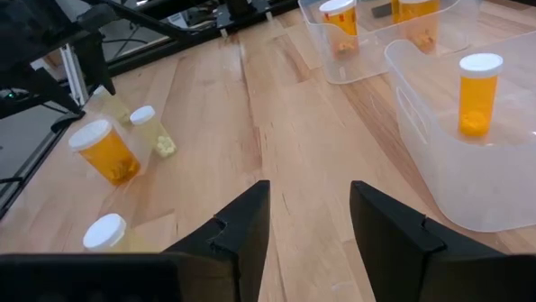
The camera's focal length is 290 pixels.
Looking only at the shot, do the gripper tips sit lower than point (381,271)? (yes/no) no
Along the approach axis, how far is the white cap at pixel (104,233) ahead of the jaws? 6.3 cm
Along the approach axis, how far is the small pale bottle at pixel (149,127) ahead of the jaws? 21.6 cm
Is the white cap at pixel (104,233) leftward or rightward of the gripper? left
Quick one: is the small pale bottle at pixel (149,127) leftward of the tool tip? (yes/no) yes
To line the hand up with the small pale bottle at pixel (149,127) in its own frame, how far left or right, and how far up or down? left 16.6 cm, down 4.5 cm
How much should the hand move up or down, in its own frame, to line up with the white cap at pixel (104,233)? down 7.0 cm
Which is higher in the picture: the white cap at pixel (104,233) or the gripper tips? the gripper tips
